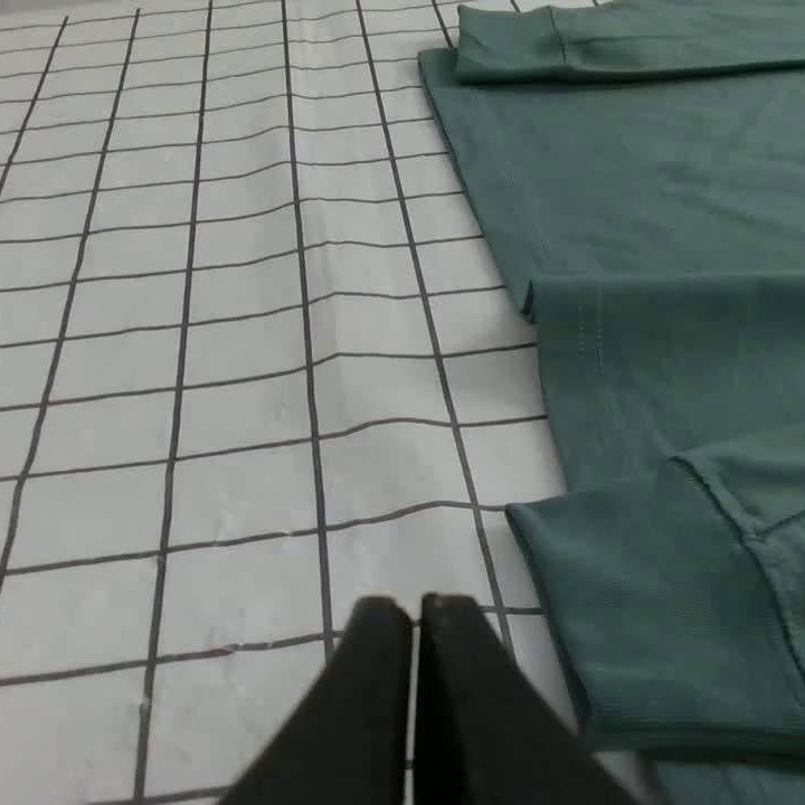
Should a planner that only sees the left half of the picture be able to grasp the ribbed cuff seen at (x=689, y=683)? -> No.
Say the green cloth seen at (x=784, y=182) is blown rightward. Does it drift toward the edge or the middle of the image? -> The edge.
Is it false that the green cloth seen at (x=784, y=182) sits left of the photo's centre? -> Yes.
